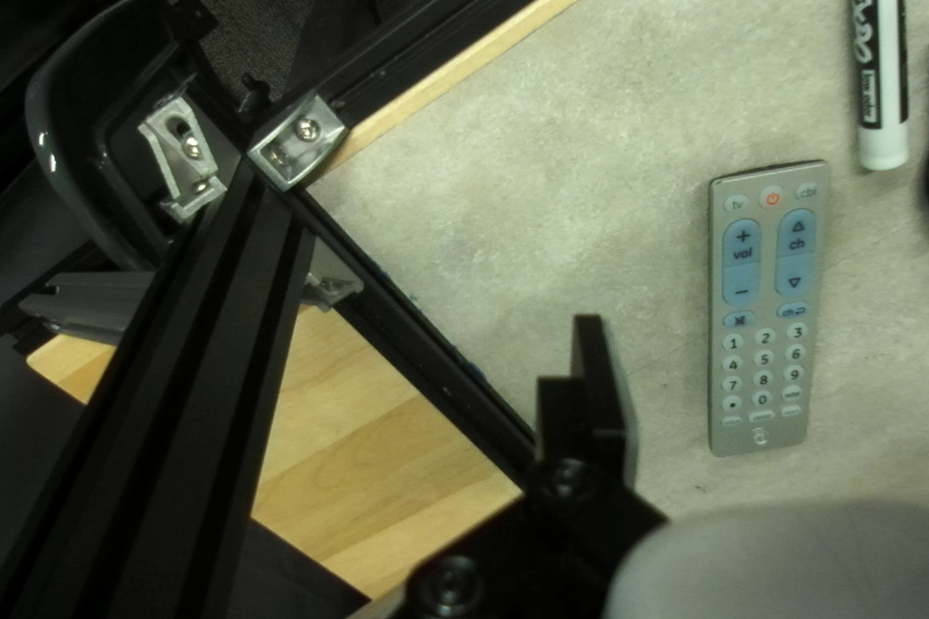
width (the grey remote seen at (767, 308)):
5 centimeters
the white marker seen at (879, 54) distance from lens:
28 centimeters
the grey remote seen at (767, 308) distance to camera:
34 centimeters
